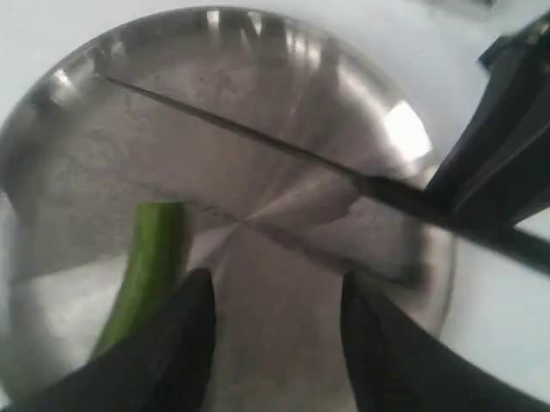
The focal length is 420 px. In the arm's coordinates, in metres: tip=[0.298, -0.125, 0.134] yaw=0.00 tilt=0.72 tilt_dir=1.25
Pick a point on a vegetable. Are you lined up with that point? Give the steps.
Vegetable: at (161, 242)
Where the gripper would land if it went straight down: (217, 313)
Error right in the picture ≈ -0.032 m
Error up in the picture ≈ 0.034 m
Picture right, in the arm's axes = (cos(yaw), sin(yaw)) = (cos(0.00), sin(0.00)) = (1.000, 0.000)
Picture up, in the arm's axes = (-sin(yaw), cos(yaw)) = (0.000, 1.000)
Move = error right * picture right + error up * picture up = -0.032 * (1.000, 0.000) + 0.034 * (0.000, 1.000) = (-0.032, 0.034) m
Target = tip + move = (0.298, -0.125) + (-0.032, 0.034) = (0.266, -0.091) m
Length of the move = sqrt((-0.032)^2 + 0.034^2) = 0.047 m
Lined up (within 0.02 m)? 0.047 >= 0.02, so no
